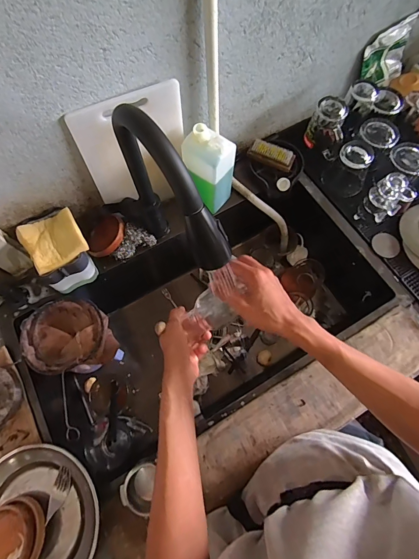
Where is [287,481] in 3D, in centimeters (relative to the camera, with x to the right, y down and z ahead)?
(10.7, 27.3, 50.6)

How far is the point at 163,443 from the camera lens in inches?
19.61

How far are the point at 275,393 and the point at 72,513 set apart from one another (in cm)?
38.6

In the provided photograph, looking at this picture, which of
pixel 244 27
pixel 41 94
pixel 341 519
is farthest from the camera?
pixel 244 27

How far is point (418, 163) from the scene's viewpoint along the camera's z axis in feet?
2.370

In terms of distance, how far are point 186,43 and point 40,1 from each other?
224mm

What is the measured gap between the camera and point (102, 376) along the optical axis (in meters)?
0.850

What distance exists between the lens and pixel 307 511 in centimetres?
39.3

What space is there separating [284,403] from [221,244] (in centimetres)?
34.9

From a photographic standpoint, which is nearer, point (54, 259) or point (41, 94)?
point (41, 94)

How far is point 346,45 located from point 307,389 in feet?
2.396

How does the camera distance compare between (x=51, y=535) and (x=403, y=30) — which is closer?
(x=51, y=535)

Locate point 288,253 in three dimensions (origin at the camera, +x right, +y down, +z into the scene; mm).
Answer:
(215, -76, 935)

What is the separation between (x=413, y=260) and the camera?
74.0cm

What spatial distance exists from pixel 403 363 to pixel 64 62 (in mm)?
757

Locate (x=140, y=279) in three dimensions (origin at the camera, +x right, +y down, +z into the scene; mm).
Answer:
(-181, -5, 889)

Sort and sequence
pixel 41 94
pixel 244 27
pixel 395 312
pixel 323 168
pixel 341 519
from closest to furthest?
pixel 341 519 → pixel 41 94 → pixel 244 27 → pixel 395 312 → pixel 323 168

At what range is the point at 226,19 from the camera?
50.2 cm

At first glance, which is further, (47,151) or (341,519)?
(47,151)

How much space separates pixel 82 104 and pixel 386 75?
796mm

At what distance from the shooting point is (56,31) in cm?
39.0

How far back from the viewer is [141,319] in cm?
111.2

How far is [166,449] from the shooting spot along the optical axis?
49.2 centimetres
